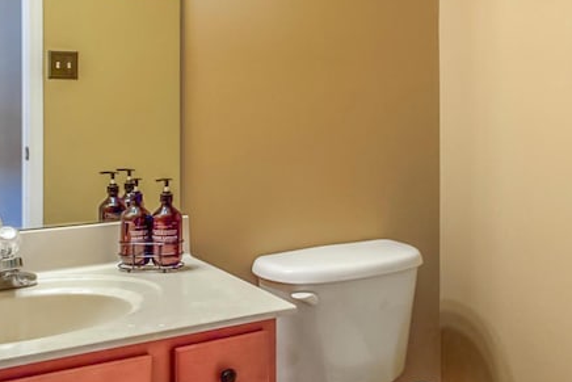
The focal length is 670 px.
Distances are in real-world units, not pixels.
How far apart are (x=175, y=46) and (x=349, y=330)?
817 mm

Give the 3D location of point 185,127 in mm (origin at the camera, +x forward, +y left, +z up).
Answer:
(1650, 245, 153)

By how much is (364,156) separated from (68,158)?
2.69 feet

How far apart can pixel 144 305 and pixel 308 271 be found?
52 centimetres

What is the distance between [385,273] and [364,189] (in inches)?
12.5

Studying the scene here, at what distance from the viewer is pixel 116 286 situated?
4.48 ft

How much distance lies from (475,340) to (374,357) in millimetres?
437

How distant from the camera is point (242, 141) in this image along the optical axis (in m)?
1.73

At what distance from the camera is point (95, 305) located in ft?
4.34

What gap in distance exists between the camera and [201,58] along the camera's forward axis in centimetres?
167

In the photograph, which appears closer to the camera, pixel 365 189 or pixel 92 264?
pixel 92 264

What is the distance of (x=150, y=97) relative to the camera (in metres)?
1.60

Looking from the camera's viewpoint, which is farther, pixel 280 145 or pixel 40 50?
pixel 280 145

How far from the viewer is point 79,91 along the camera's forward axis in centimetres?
154

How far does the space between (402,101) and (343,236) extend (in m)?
0.45

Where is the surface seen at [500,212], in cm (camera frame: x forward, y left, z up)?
(188, -61, -6)

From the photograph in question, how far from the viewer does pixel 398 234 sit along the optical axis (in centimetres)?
200

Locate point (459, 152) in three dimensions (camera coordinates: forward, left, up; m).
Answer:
(2.02, -0.53, 0.12)

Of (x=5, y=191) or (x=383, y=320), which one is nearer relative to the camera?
(x=5, y=191)

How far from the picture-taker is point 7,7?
1.45 m

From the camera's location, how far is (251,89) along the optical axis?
174cm
